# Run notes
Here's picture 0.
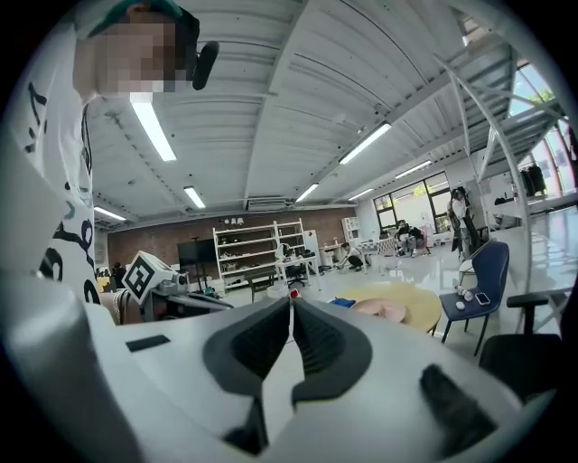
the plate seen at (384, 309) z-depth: 0.50 m
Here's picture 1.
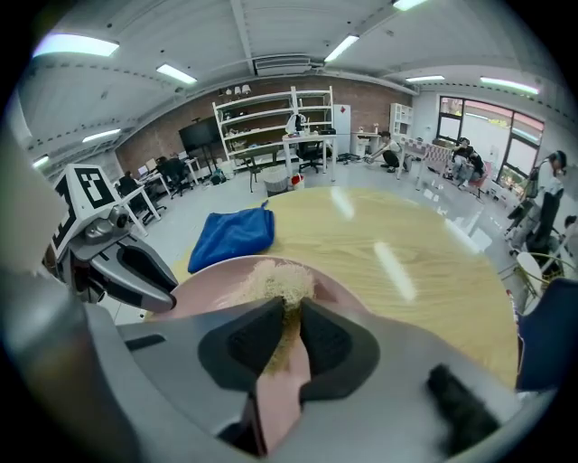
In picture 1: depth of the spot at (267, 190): 1.94 m
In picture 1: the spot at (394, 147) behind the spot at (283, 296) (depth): 2.07 m
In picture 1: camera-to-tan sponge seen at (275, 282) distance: 0.13 m
